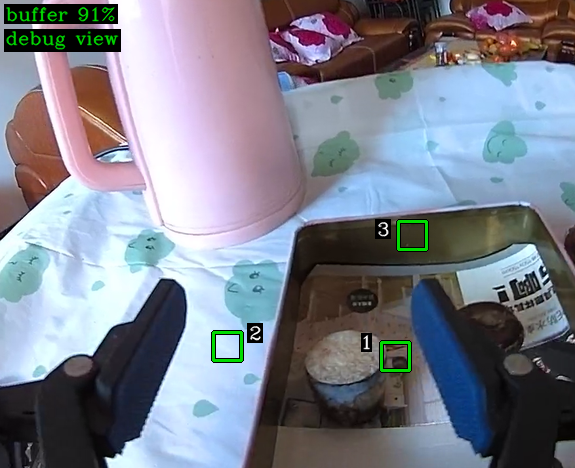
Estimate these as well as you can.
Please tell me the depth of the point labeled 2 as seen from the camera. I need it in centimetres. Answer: 23 centimeters
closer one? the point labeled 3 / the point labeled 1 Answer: the point labeled 1
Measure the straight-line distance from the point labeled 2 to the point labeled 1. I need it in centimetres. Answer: 10 centimeters
